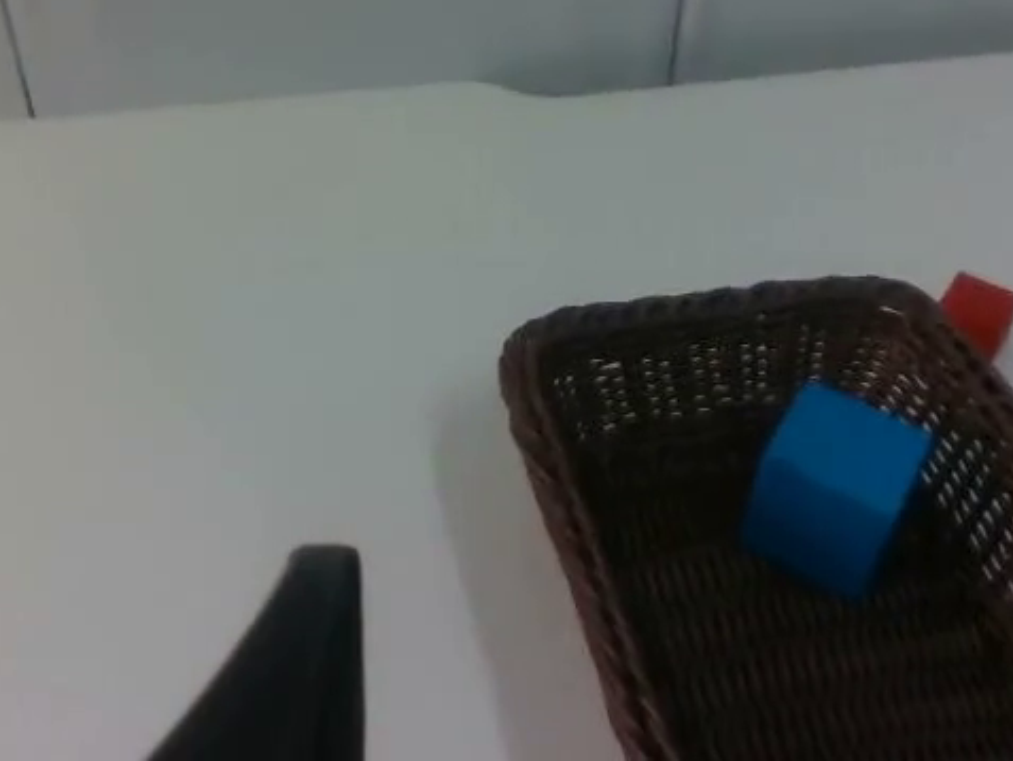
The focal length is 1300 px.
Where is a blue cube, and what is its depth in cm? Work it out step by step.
Location: (831, 483)
Opposite edges: (793, 572), (869, 404)
Span in the image = sqrt((869 - 793)^2 + (572 - 404)^2) = 184 px
True span ≈ 7.1 cm
Distance from the camera = focal length * true span / span in the image = 1300 * 7.1 / 184 = 50.2 cm
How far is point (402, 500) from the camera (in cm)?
54.5
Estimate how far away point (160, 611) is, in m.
0.50
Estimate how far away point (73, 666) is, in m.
0.48
